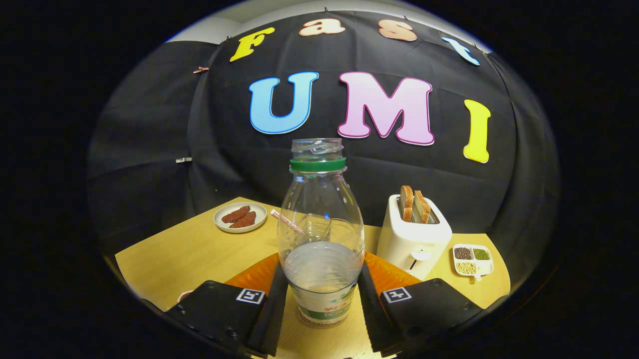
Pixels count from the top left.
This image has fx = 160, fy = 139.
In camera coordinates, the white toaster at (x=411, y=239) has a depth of 23 cm.
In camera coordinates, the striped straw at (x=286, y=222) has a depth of 9 cm.
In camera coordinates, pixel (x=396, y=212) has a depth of 31 cm.
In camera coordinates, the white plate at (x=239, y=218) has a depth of 51 cm.
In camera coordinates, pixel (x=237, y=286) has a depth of 8 cm.
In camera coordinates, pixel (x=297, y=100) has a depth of 56 cm.
